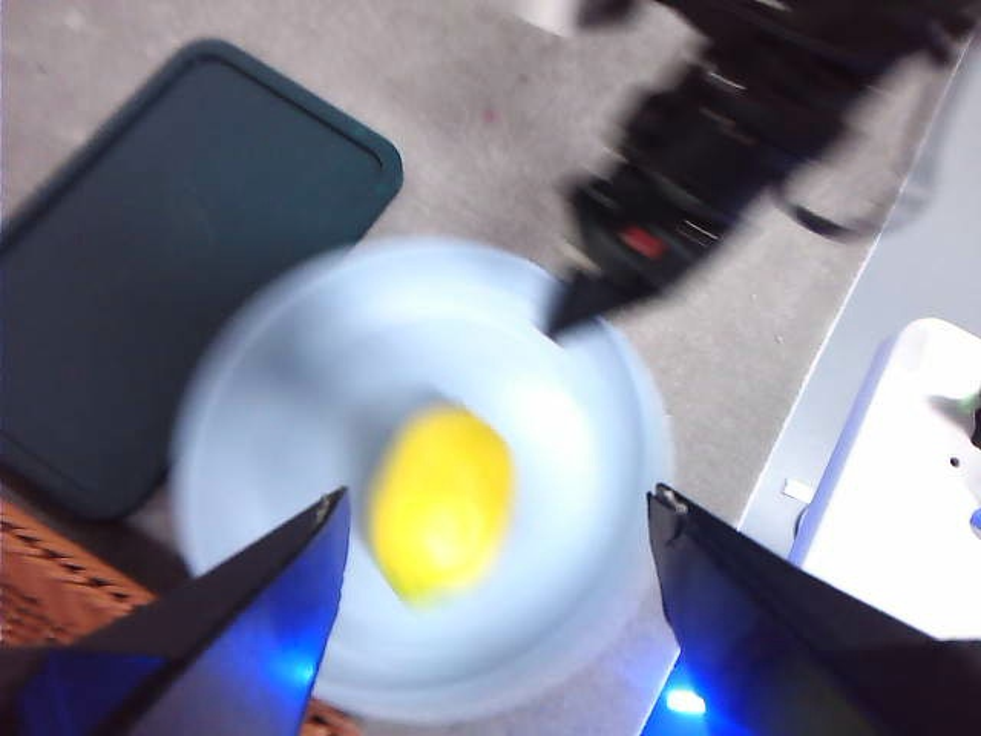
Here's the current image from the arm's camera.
Operator: The brown wicker basket near x=59, y=594: still ahead of the fingertips after they advance 8 inches in the direction they face? (yes/no)
Robot: no
Operator: is the gripper right of the brown wicker basket near x=59, y=594
(yes/no)
Robot: yes
